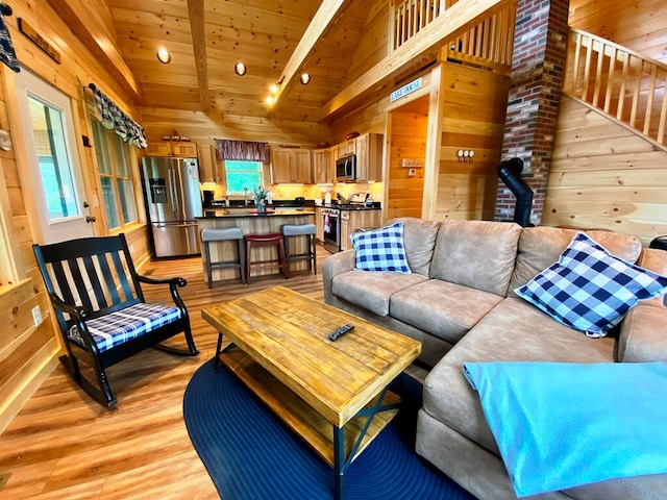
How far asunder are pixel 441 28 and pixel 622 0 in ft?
10.4

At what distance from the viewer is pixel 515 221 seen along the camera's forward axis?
143 inches

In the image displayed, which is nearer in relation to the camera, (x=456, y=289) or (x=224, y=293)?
(x=456, y=289)

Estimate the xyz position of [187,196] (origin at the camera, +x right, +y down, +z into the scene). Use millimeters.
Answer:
(-2700, -990, 5191)

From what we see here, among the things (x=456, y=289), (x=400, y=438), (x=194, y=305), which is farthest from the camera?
(x=194, y=305)

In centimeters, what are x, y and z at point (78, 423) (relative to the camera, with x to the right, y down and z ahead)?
(-142, 97, 157)

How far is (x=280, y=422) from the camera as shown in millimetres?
1555

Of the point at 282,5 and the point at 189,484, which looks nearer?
the point at 189,484

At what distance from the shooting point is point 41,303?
1978 millimetres

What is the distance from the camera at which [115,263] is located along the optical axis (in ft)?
7.21

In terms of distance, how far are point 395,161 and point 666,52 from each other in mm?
3384

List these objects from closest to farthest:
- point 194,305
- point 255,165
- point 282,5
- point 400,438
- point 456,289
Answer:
1. point 400,438
2. point 456,289
3. point 194,305
4. point 282,5
5. point 255,165

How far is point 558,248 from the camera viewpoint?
1.86m

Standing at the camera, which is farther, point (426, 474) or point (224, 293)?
point (224, 293)

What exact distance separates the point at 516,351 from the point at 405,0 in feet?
15.0

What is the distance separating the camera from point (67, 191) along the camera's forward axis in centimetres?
258

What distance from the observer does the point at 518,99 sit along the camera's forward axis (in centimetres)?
361

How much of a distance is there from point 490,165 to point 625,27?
7.53 ft

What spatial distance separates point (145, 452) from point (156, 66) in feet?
19.5

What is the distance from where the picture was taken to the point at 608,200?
3.29 metres

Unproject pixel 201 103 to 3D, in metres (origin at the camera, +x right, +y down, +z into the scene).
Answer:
(-2.61, -2.90, 5.57)

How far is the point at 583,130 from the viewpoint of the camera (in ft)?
11.3

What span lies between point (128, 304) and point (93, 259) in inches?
16.4
